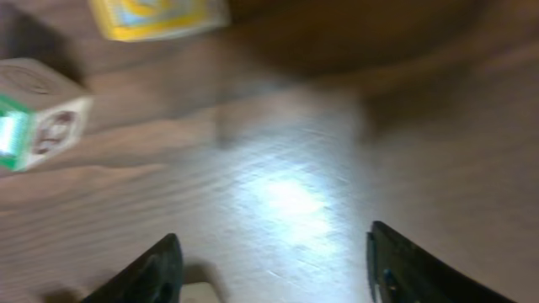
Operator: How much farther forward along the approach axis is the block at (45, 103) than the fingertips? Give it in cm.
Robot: 2.8 centimeters.
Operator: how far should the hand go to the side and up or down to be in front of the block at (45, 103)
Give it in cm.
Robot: 8.4 centimeters to the left, 4.5 centimeters up.
